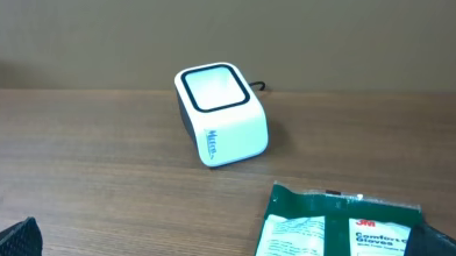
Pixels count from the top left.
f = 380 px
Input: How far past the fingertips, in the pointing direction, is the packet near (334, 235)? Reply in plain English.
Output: Along the gripper's pointing direction, the packet near (334, 235) lies ahead of the fingertips by 163 millimeters.
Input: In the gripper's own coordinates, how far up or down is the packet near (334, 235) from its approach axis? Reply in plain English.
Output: The up/down offset of the packet near (334, 235) from the tool axis, in the end effector's frame, is 154 millimeters down.
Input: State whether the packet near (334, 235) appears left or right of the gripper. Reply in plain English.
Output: From the hand's current position, the packet near (334, 235) is to the right.
